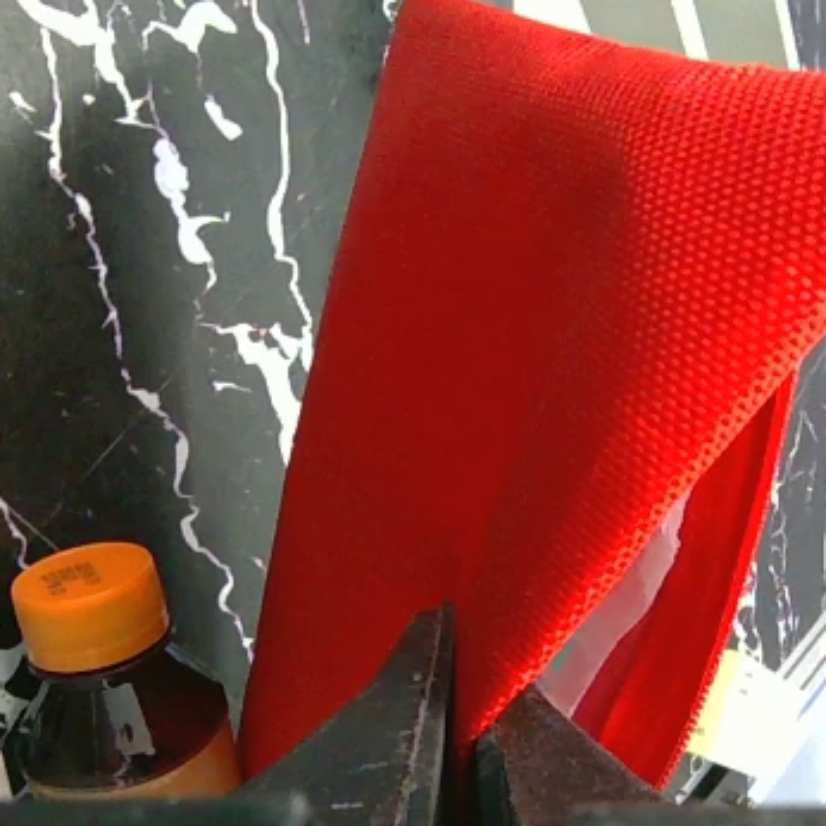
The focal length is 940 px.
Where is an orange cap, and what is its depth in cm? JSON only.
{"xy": [91, 605], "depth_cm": 18.3}
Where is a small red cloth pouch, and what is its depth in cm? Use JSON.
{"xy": [603, 241], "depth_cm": 9.7}
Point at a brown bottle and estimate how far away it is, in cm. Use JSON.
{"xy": [127, 724], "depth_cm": 19.0}
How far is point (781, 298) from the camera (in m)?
0.085
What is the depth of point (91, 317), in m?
0.205
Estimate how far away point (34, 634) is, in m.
0.184
